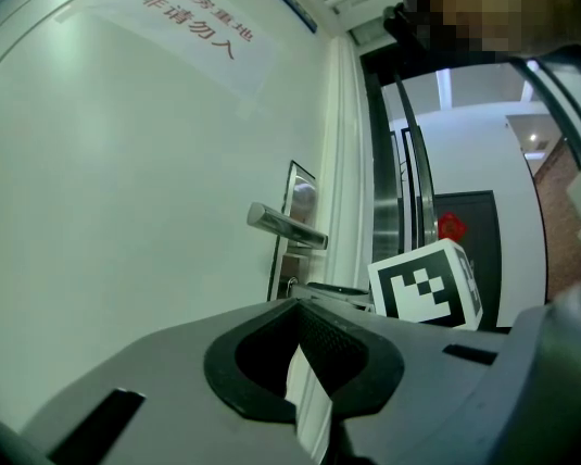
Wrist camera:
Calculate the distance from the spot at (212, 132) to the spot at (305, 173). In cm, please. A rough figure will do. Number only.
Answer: 17
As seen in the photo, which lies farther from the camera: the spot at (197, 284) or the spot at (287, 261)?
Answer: spot at (287, 261)
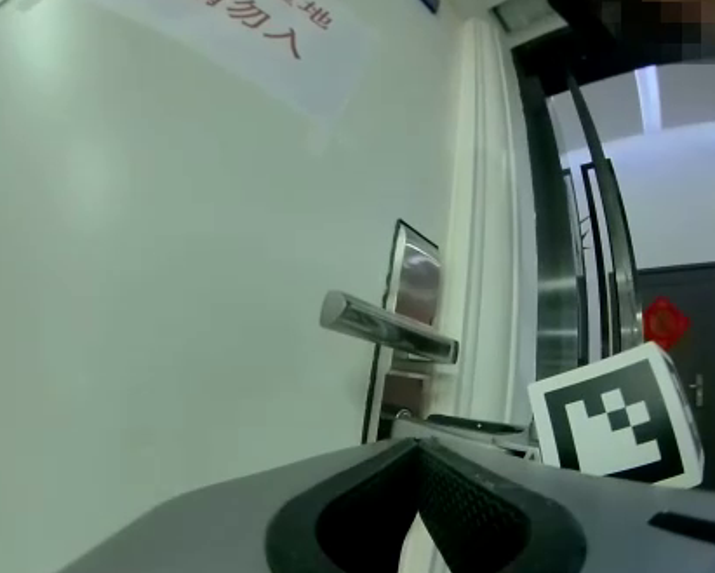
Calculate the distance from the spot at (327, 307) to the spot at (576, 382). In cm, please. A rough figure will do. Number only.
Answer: 13
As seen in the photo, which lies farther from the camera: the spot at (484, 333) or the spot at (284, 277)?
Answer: spot at (484, 333)
